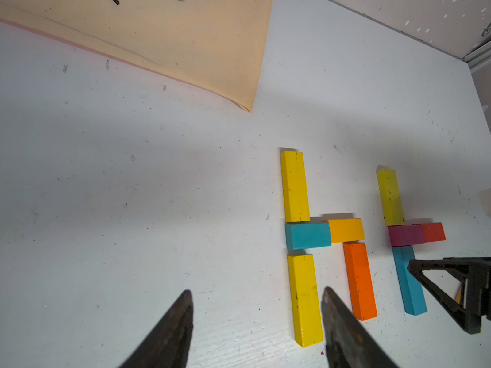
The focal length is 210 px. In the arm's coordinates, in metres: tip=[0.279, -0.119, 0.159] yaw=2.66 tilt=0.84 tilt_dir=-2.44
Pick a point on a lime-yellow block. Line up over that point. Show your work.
Lime-yellow block: at (300, 263)
Where the gripper would land: (204, 268)
Error right in the picture ~ 0.113 m
Error up in the picture ~ 0.002 m
Picture right, in the arm's axes = (cos(yaw), sin(yaw)) = (cos(2.66), sin(2.66)) = (-0.886, 0.463)
Picture up, in the arm's axes = (-sin(yaw), cos(yaw)) = (-0.463, -0.886)
Move = error right * picture right + error up * picture up = 0.113 * (-0.886, 0.463) + 0.002 * (-0.463, -0.886) = (-0.101, 0.051) m
Target = tip + move = (0.279, -0.119) + (-0.101, 0.051) = (0.178, -0.068) m
Length of the move = sqrt((-0.101)**2 + 0.051**2) = 0.113 m
Lined up before the move (within 0.02 m)? 0.113 >= 0.02, so no
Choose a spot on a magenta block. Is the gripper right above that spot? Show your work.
Magenta block: at (407, 234)
Where the gripper would land: (204, 268)
Error right in the picture ~ 0.313 m
Error up in the picture ~ 0.036 m
Picture right, in the arm's axes = (cos(yaw), sin(yaw)) = (cos(2.66), sin(2.66)) = (-0.886, 0.463)
Picture up, in the arm's axes = (-sin(yaw), cos(yaw)) = (-0.463, -0.886)
Move = error right * picture right + error up * picture up = 0.313 * (-0.886, 0.463) + 0.036 * (-0.463, -0.886) = (-0.294, 0.113) m
Target = tip + move = (0.279, -0.119) + (-0.294, 0.113) = (-0.015, -0.006) m
Length of the move = sqrt((-0.294)**2 + 0.113**2) = 0.315 m
Lined up (within 0.02 m)? 0.315 >= 0.02, so no
